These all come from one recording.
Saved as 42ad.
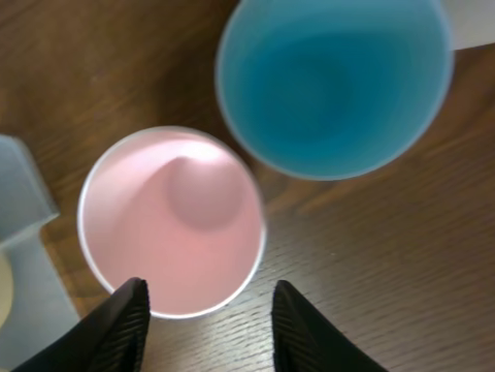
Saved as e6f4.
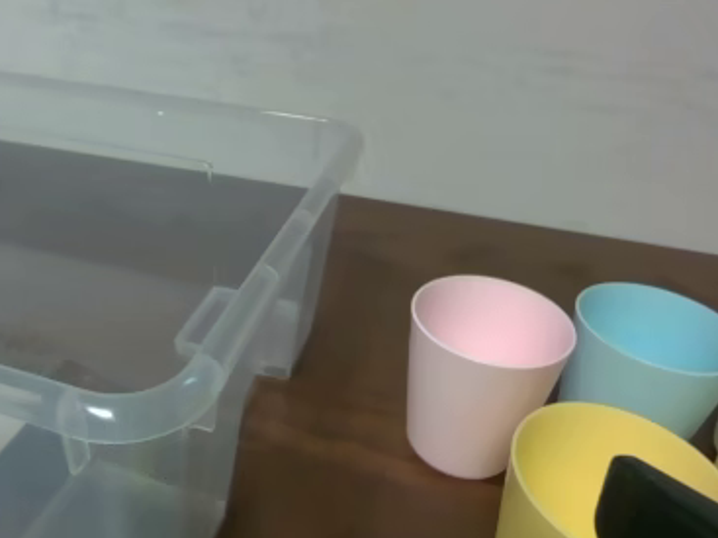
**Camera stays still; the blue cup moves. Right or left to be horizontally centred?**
Left.

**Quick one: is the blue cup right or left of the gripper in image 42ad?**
Right.

